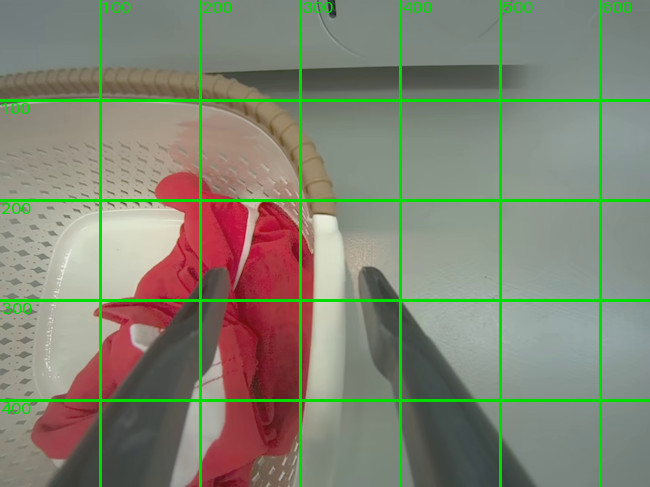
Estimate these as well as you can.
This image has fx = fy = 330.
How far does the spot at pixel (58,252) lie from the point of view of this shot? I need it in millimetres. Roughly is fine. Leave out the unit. 270
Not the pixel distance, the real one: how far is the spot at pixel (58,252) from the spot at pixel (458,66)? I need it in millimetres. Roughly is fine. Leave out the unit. 370
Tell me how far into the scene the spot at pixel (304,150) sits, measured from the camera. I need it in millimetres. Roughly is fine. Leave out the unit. 124
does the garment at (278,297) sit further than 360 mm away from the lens no
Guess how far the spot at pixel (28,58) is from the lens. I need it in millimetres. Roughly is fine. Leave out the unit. 271
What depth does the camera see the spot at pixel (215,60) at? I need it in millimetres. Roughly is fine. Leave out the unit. 266
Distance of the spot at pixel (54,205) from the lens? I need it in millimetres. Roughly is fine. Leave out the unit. 252
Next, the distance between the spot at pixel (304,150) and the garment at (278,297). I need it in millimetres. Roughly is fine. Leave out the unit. 76
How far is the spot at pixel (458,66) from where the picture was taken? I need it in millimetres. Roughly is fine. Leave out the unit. 285
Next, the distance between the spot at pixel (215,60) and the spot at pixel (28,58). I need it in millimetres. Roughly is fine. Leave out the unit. 167
